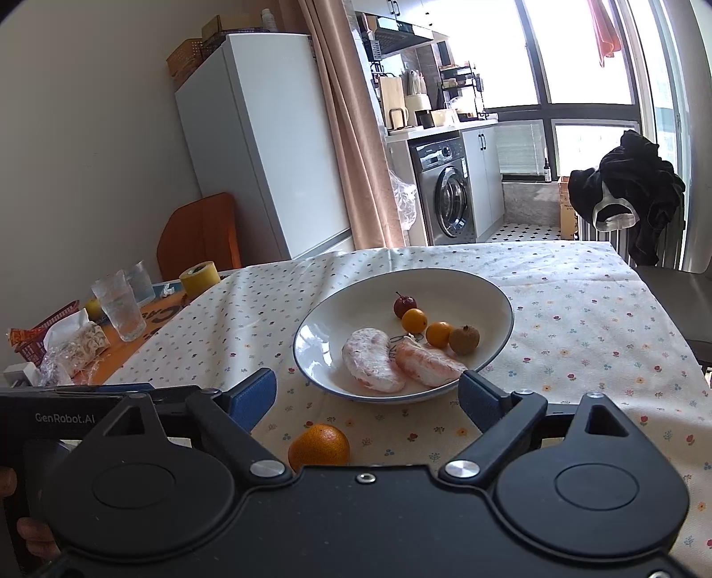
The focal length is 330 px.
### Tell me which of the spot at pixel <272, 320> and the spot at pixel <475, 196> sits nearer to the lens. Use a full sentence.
Of the spot at pixel <272, 320> and the spot at pixel <475, 196>, the lower depth value goes to the spot at pixel <272, 320>.

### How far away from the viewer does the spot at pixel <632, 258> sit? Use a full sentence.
From the look of it, the spot at pixel <632, 258> is 87.2 centimeters from the camera.

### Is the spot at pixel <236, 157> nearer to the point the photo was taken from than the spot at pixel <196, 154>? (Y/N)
Y.

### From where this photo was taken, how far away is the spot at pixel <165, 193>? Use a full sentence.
The camera sees the spot at pixel <165, 193> at a depth of 118.8 centimeters.

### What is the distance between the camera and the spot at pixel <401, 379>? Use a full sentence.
From the lens, the spot at pixel <401, 379> is about 25.9 centimeters away.

